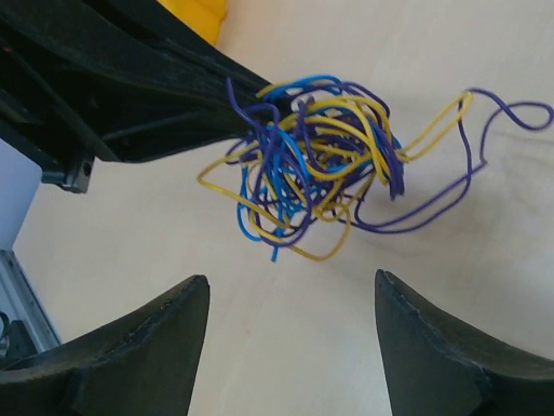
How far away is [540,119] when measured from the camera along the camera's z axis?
0.206m

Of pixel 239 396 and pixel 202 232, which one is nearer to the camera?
pixel 239 396

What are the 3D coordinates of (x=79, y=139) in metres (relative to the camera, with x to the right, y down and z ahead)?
(-0.084, -0.029, 0.188)

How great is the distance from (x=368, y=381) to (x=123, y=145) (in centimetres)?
17.5

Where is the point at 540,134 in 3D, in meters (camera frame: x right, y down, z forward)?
(0.131, -0.037, 0.204)

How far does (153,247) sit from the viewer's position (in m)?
0.408

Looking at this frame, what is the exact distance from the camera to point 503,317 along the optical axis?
19.2 centimetres

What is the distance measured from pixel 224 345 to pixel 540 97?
0.255 metres

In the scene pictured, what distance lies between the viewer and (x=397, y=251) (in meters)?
0.239

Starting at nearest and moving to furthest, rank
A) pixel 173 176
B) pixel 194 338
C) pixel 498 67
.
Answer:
pixel 194 338
pixel 498 67
pixel 173 176

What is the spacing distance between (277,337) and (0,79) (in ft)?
0.683

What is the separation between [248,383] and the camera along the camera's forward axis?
0.286 m

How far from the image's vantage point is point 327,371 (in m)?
0.248

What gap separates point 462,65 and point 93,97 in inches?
7.76

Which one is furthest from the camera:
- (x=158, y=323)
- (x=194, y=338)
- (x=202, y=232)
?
(x=202, y=232)

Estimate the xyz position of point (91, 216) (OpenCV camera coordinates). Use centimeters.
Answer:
(-21.8, 1.1, 51.5)

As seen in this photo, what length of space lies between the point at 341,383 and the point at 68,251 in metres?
0.415

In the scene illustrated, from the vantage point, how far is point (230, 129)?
196 millimetres

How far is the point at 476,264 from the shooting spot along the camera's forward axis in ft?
0.681

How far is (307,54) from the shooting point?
337 mm

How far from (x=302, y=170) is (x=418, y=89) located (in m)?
0.135

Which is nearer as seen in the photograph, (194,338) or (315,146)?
(194,338)

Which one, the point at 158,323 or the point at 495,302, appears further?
the point at 495,302
